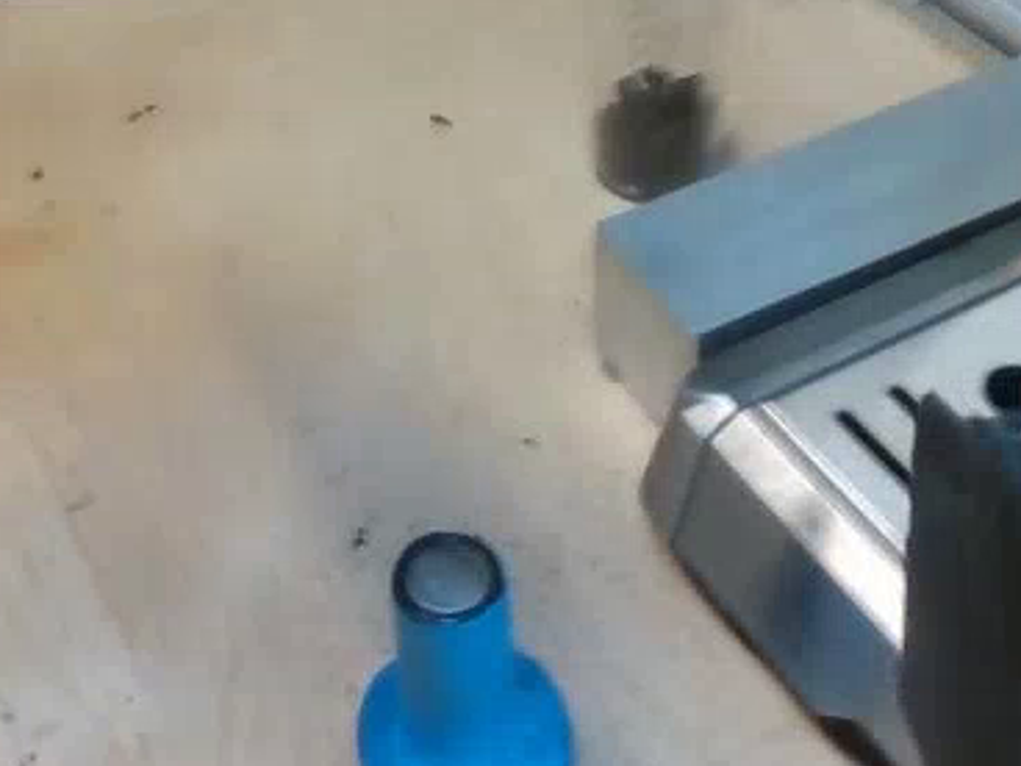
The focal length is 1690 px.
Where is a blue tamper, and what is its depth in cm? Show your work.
Pixel: (459, 703)
Opposite edges: (373, 678), (553, 678)
Apparent size = 553 - 373 = 180 px
Actual size ≈ 4.2 cm
Depth = focal length * actual size / apparent size = 1690 * 4.2 / 180 = 39.4 cm
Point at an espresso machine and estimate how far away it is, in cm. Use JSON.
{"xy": [842, 523], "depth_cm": 37.5}
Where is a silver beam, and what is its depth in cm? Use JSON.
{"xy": [842, 203], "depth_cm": 46.2}
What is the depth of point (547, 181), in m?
0.558
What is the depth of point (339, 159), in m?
0.576
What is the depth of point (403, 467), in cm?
47.0
